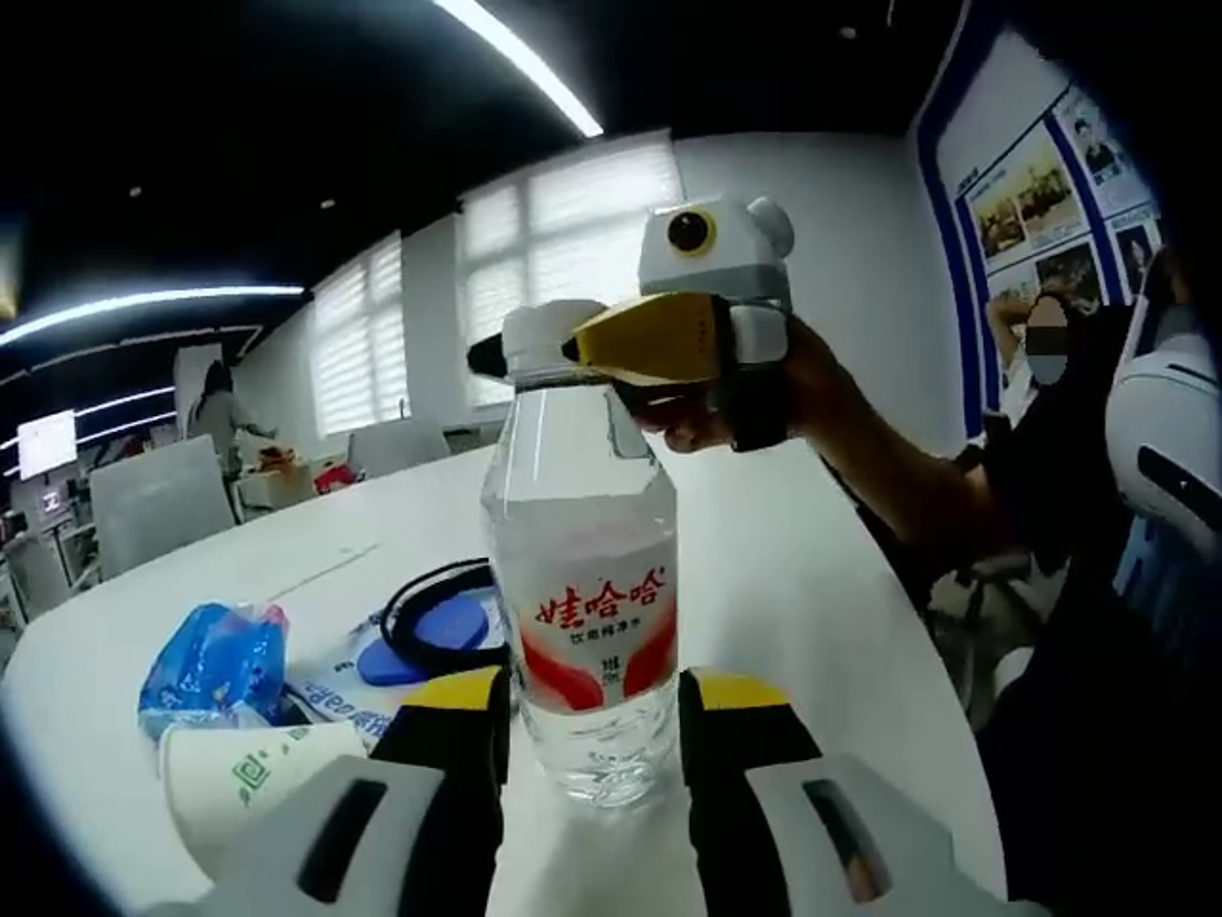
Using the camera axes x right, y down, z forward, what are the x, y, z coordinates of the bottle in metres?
-0.007, 0.002, 0.093
